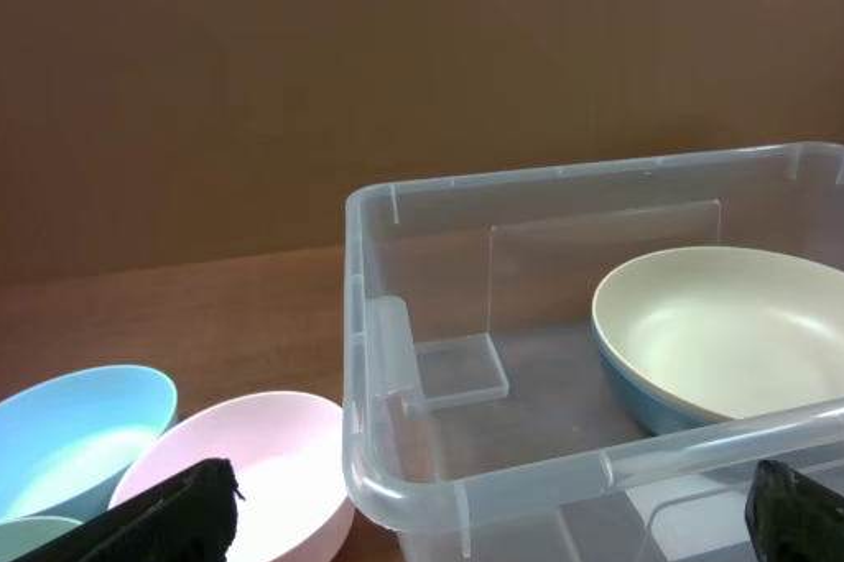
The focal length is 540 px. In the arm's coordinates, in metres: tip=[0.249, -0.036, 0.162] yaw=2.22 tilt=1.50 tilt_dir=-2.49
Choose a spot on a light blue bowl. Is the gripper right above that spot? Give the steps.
Light blue bowl: pixel (56, 442)
Where the gripper would land: below the image
Error right in the image ~ -0.279 m
Error up in the image ~ 0.177 m
Image right, in the arm's axes = (cos(yaw), sin(yaw)) = (cos(2.22), sin(2.22)) = (-0.605, 0.797)
Image up, in the arm's axes = (-sin(yaw), cos(yaw)) = (-0.797, -0.605)
Move = error right * image right + error up * image up = -0.279 * (-0.605, 0.797) + 0.177 * (-0.797, -0.605) = (0.028, -0.329) m
Target = tip + move = (0.249, -0.036) + (0.028, -0.329) = (0.277, -0.365) m
Length of the move = sqrt(0.028**2 + (-0.329)**2) = 0.330 m
Lined up (within 0.02 m)? 0.330 >= 0.02, so no
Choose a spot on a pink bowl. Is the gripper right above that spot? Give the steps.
Pink bowl: pixel (272, 429)
Where the gripper would land: below the image
Error right in the image ~ -0.134 m
Error up in the image ~ 0.166 m
Image right, in the arm's axes = (cos(yaw), sin(yaw)) = (cos(2.22), sin(2.22)) = (-0.605, 0.797)
Image up, in the arm's axes = (-sin(yaw), cos(yaw)) = (-0.797, -0.605)
Move = error right * image right + error up * image up = -0.134 * (-0.605, 0.797) + 0.166 * (-0.797, -0.605) = (-0.051, -0.207) m
Target = tip + move = (0.249, -0.036) + (-0.051, -0.207) = (0.198, -0.243) m
Length of the move = sqrt((-0.051)**2 + (-0.207)**2) = 0.213 m
Lined up (within 0.02 m)? 0.213 >= 0.02, so no
